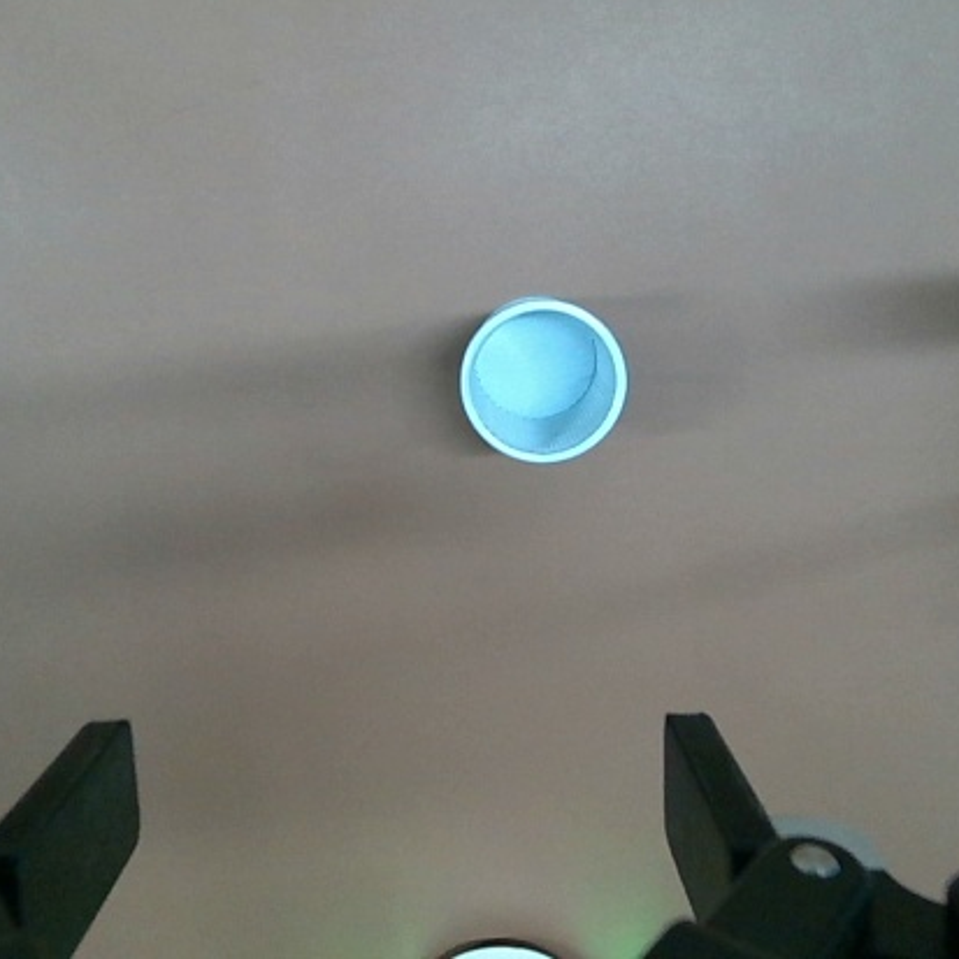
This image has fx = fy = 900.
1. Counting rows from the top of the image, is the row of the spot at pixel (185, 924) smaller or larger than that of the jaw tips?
Larger
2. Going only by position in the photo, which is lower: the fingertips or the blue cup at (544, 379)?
The fingertips
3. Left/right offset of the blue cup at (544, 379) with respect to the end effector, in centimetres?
Right: 7 cm
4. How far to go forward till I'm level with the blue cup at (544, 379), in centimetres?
Around 42 cm
